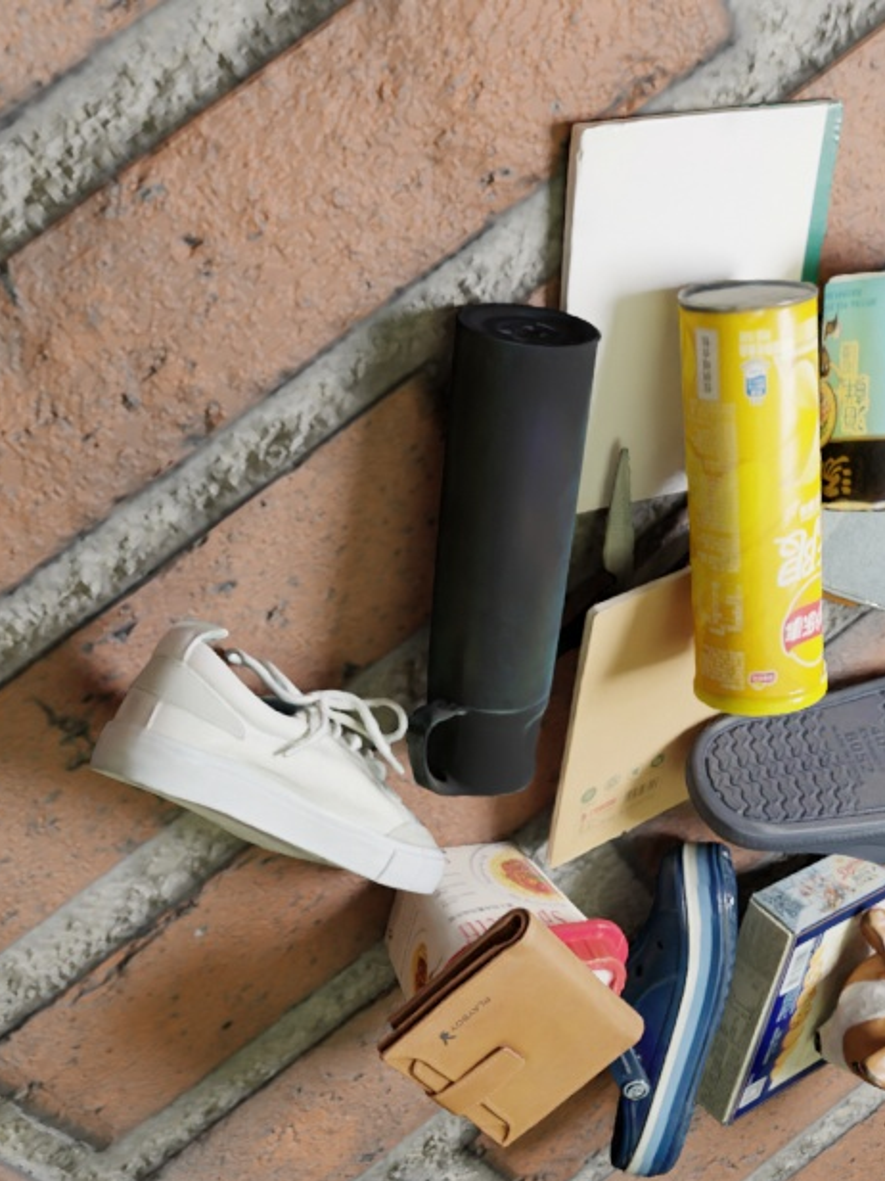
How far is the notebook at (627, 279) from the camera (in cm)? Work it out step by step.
Edge pixels: (676, 112), (673, 495)
Physical size parallel to the image plane ≈ 19.5 cm
Apparent size = √((676 - 673)² + (495 - 112)²) = 383 px
Focal length ≈ 1760 px
Distance from the camera = focal length · physical size / apparent size = 1760 · 19.5 / 383 = 89.6 cm
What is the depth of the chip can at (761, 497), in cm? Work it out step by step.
Edge pixels: (748, 280), (761, 717)
Physical size parallel to the image plane ≈ 22.2 cm
Apparent size = √((761 - 748)² + (717 - 280)²) = 437 px
Distance from the camera = focal length · physical size / apparent size = 1760 · 22.2 / 437 = 89.4 cm
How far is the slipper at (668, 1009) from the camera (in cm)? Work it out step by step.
Edge pixels: (702, 841), (643, 1176)
Physical size parallel to the image plane ≈ 22.1 cm
Apparent size = √((702 - 643)² + (1176 - 841)²) = 340 px
Distance from the camera = focal length · physical size / apparent size = 1760 · 22.1 / 340 = 114.4 cm
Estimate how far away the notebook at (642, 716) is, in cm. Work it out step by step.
Edge pixels: (683, 569), (552, 865)
Physical size parallel to the image plane ≈ 18.5 cm
Apparent size = √((683 - 552)² + (865 - 569)²) = 324 px
Distance from the camera = focal length · physical size / apparent size = 1760 · 18.5 / 324 = 100.5 cm
